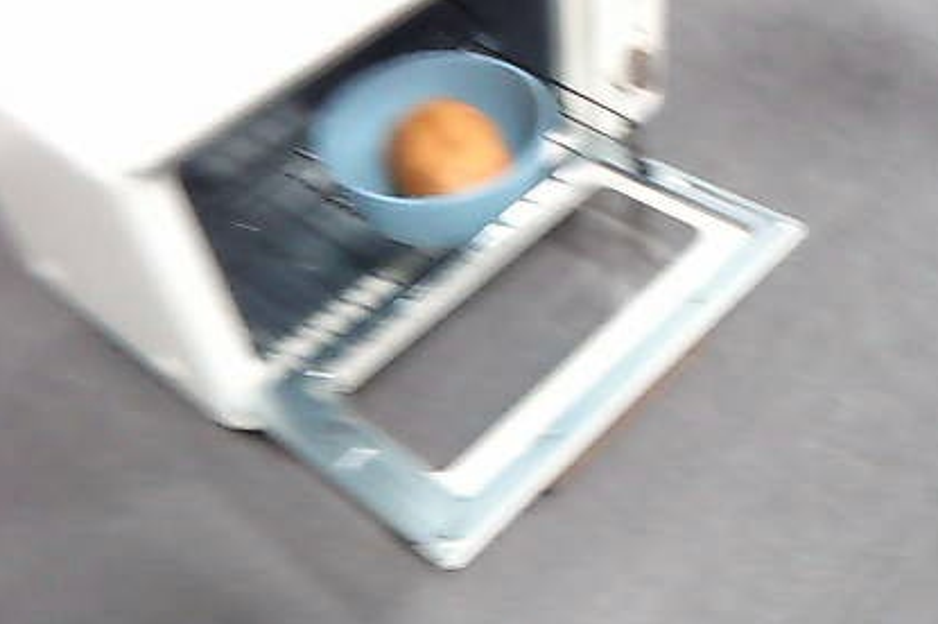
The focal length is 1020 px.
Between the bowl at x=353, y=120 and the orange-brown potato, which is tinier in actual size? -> The orange-brown potato.
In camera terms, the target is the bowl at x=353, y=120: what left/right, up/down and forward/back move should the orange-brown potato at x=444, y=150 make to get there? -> Left 2 inches, up 1 inch and forward 0 inches.
